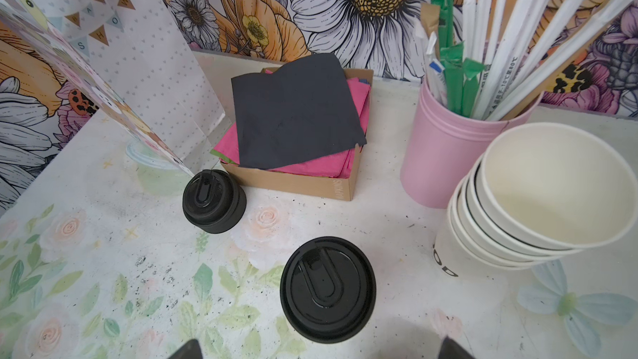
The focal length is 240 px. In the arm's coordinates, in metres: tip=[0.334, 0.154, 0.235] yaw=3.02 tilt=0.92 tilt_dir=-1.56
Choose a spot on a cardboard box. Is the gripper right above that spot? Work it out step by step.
Cardboard box: pixel (302, 184)
Where the gripper would land: (344, 342)
Error right in the image ~ -0.062 m
Error up in the image ~ 0.195 m
Image right, in the arm's axes = (cos(yaw), sin(yaw)) = (cos(3.02), sin(3.02)) = (-0.993, 0.121)
Image up, in the arm's axes = (-sin(yaw), cos(yaw)) = (-0.121, -0.993)
Move = error right * image right + error up * image up = -0.062 * (-0.993, 0.121) + 0.195 * (-0.121, -0.993) = (0.038, -0.201) m
Goal = tip + move = (0.334, 0.154) + (0.038, -0.201) = (0.372, -0.047) m
Length of the move = sqrt(0.038**2 + (-0.201)**2) = 0.205 m
Lined up (within 0.02 m)? 0.205 >= 0.02, so no
